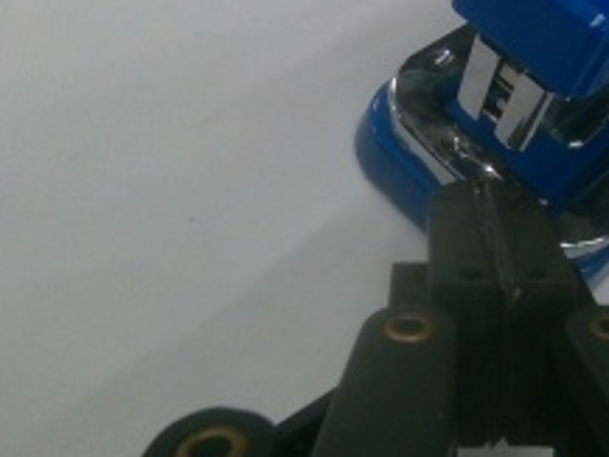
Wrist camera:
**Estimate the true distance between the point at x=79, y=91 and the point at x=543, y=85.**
Just about 9.4 cm.

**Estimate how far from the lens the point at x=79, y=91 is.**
Depth: 13.3 cm.

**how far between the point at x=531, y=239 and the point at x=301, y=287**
4.7 cm or so.

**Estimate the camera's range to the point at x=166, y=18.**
Close to 14.4 cm.

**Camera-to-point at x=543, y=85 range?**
8.2 cm, roughly.

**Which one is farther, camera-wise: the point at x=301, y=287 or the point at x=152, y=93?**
The point at x=152, y=93, by depth.

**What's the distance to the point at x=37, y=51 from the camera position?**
I'd estimate 13.8 cm.

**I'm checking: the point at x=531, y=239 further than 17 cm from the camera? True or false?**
false

